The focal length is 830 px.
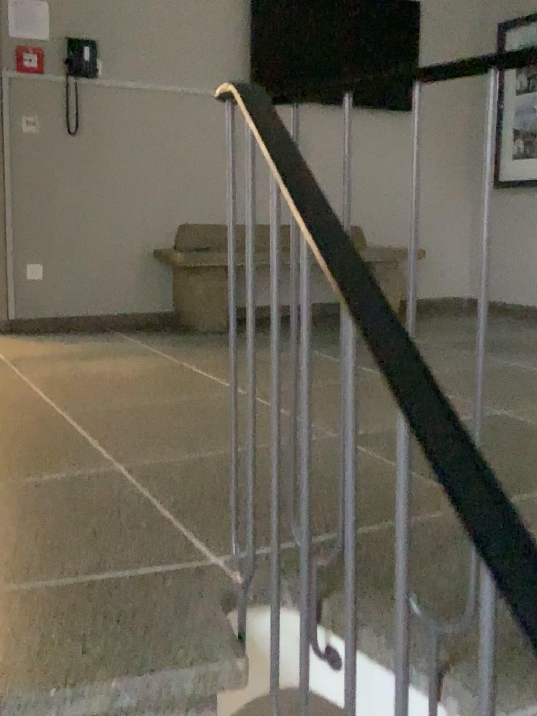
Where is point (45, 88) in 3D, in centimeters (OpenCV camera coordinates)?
(-124, -150, 458)

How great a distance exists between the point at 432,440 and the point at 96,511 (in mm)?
1379

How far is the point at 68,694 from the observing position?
4.27 ft

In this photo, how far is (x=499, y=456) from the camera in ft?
8.02

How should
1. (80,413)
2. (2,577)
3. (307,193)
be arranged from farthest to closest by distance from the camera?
(80,413) > (2,577) > (307,193)

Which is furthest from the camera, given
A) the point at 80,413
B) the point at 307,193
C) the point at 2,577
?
the point at 80,413

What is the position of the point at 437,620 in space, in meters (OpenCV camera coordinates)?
(0.29, 0.46, 1.47)

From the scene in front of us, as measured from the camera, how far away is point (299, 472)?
116 cm

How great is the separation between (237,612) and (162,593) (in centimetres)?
14

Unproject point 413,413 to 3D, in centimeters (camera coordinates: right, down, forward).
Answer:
(13, 5, 74)

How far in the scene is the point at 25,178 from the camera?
463 cm

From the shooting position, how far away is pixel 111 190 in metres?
4.86

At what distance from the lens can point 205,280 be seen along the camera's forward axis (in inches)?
190

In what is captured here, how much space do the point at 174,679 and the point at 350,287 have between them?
762 mm

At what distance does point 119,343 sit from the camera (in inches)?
174

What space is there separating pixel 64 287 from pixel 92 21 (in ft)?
5.01

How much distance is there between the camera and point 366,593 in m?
1.63

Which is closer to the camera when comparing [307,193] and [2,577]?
[307,193]

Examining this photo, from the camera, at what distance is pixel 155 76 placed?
4886mm

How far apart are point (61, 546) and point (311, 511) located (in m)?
0.52

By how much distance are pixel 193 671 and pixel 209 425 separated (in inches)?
54.3

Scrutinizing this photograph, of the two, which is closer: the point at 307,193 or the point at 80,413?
the point at 307,193
